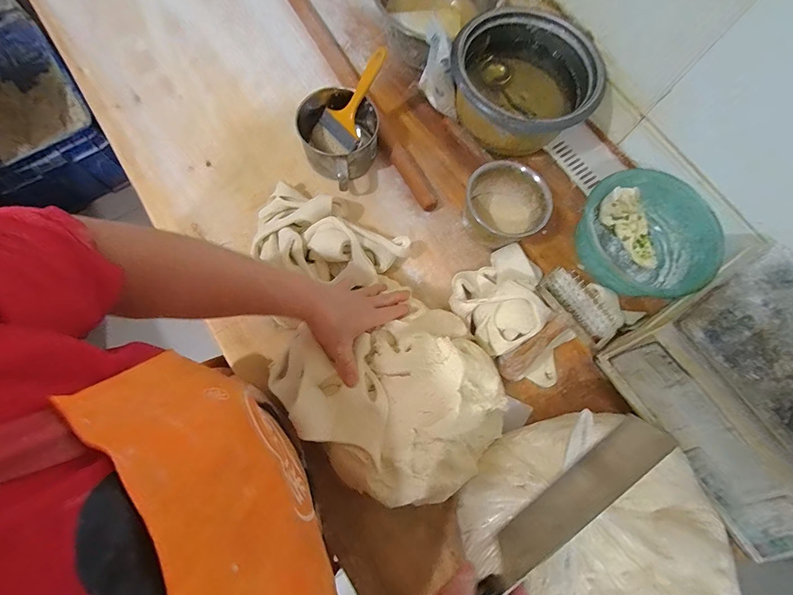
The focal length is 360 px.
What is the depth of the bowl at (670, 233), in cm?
58.0
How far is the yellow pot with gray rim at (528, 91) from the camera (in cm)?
61.2
